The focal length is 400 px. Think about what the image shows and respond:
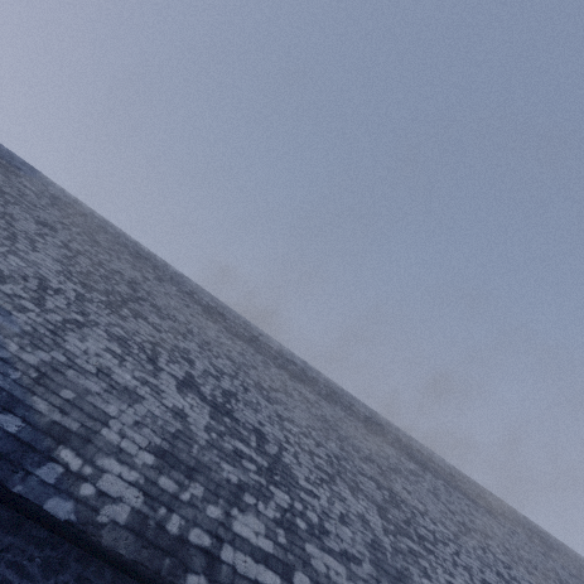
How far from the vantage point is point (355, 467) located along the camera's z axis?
36.8ft

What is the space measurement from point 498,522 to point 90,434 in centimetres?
1406

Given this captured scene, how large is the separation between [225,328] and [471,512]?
10138 mm

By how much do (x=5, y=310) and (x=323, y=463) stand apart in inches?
295

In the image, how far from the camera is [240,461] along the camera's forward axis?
836 cm

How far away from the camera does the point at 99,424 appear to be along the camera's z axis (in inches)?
275

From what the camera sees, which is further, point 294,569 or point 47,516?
point 294,569

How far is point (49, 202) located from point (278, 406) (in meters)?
8.96

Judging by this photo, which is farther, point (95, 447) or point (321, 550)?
point (321, 550)

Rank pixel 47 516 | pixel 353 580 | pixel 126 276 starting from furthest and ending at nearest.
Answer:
pixel 126 276 → pixel 353 580 → pixel 47 516

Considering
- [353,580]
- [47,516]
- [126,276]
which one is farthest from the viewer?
[126,276]

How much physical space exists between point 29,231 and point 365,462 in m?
10.7

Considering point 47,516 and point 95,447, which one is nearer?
point 47,516

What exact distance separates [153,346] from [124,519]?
4.28m

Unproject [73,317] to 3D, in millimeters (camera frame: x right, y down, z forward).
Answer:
(-4356, 474, 8739)

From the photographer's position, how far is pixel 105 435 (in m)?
6.89

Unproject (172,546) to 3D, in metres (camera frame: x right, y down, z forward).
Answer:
(-1.61, 3.50, 6.07)

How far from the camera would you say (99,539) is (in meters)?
5.55

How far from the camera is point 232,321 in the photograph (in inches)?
548

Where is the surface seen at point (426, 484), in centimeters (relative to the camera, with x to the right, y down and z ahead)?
(443, 619, 1314)

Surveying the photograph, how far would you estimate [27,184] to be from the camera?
41.0ft

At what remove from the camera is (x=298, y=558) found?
23.8 ft

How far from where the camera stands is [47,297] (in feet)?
28.7
